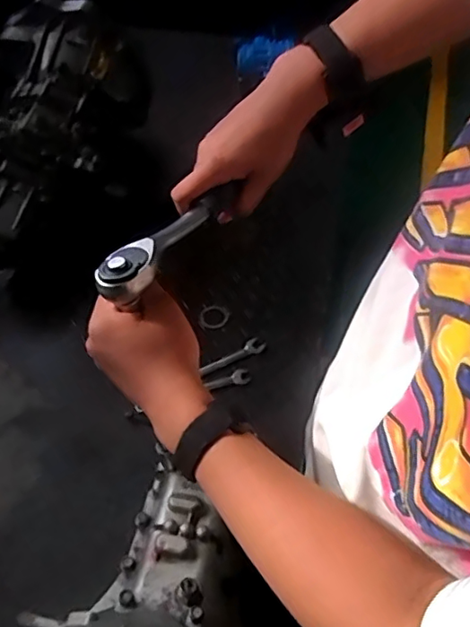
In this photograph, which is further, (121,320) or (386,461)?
(121,320)

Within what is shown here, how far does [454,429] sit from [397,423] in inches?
2.48

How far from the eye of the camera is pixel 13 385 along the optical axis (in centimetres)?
89.2

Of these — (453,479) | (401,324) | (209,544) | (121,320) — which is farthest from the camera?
(209,544)

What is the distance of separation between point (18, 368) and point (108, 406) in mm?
176

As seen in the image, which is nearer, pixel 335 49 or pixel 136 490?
pixel 335 49

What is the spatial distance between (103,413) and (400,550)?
597 mm

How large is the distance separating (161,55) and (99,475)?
97.5 centimetres

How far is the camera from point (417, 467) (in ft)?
1.10

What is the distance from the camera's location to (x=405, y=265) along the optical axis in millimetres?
402

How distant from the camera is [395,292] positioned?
410mm

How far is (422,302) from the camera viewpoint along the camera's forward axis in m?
0.37

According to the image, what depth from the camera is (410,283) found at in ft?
1.30

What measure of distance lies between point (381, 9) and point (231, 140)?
16.7cm

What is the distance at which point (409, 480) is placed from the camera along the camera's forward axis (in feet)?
1.11

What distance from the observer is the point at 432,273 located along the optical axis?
14.40 inches

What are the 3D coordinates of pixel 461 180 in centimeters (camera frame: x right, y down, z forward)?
(13.8, -8.1, 34.8)

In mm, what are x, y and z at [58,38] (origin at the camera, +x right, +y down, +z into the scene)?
(-333, -520, 1045)

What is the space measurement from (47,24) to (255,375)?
0.78 metres

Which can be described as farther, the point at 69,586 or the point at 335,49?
the point at 69,586

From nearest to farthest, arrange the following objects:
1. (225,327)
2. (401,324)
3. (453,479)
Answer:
1. (453,479)
2. (401,324)
3. (225,327)

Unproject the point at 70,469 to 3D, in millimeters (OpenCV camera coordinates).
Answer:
(-244, 231, 818)

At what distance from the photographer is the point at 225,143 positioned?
513mm
